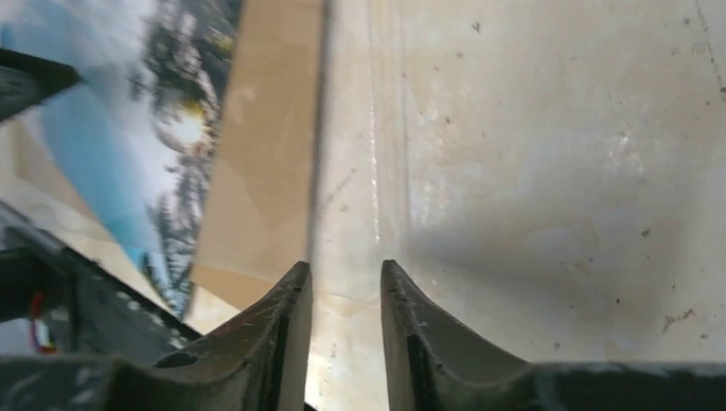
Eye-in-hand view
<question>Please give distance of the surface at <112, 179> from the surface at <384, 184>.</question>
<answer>Best guess: 22.2 cm.</answer>
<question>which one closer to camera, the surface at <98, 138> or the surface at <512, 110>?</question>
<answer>Closer: the surface at <512, 110></answer>
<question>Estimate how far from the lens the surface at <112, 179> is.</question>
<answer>Around 29.9 cm.</answer>
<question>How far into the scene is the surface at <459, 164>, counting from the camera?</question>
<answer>That's 14.0 cm.</answer>
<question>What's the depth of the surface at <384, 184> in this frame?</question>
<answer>About 15.9 cm.</answer>
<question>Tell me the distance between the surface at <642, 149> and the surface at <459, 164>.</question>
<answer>About 4.9 cm.</answer>
